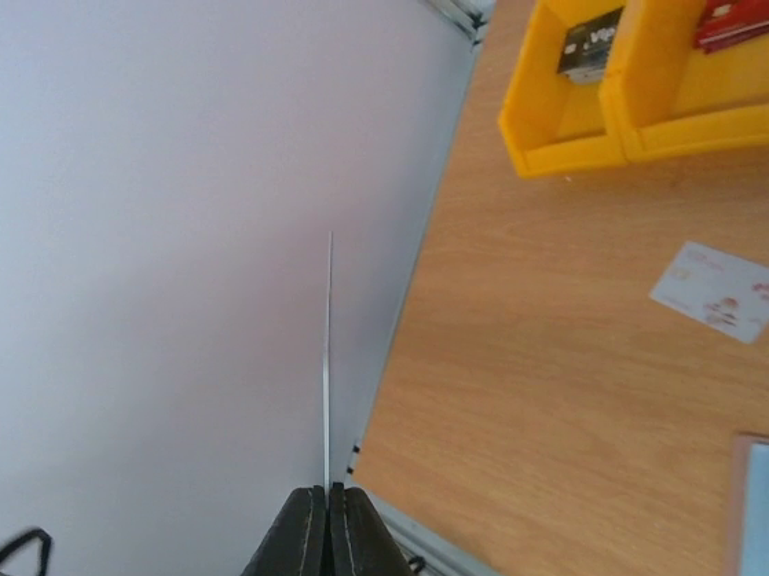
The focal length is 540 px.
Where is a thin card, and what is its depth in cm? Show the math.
Position in the image: (716, 288)
Edge pixels: (703, 321), (734, 256)
Span in the image = sqrt((734 - 703)^2 + (321 - 256)^2) = 72 px
True span ≈ 5.4 cm
Distance = focal length * true span / span in the image = 540 * 5.4 / 72 = 40.5 cm
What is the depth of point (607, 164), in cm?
48.7
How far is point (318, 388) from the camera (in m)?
0.745
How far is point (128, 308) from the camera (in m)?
0.608
